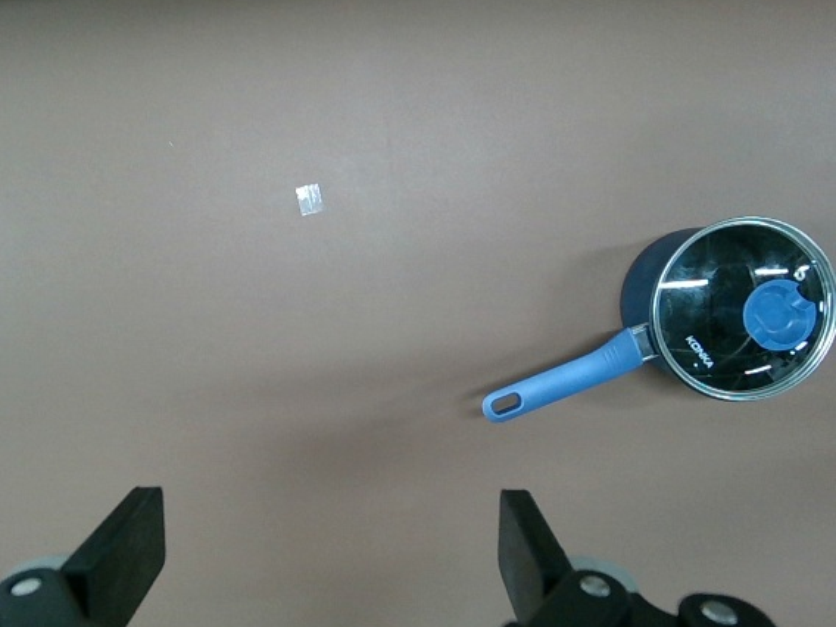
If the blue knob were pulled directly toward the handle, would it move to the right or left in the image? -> Left.
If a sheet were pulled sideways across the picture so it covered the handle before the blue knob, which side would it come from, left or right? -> Left.
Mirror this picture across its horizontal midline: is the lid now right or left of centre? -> Right.
